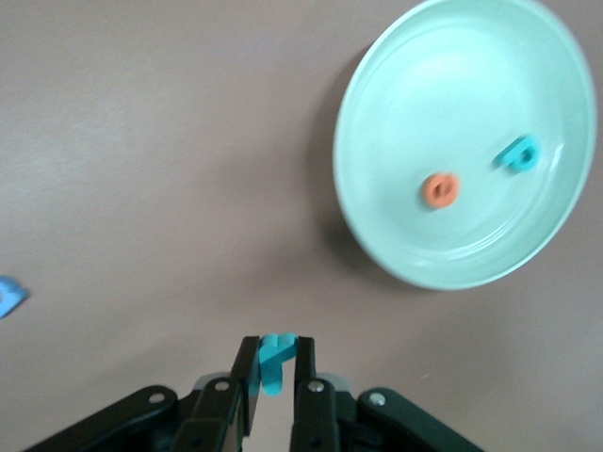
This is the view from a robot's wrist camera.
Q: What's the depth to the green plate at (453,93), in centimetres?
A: ~26.0 cm
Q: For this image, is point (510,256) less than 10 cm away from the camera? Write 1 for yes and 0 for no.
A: 0
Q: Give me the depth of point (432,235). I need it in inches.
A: ~11.0 in
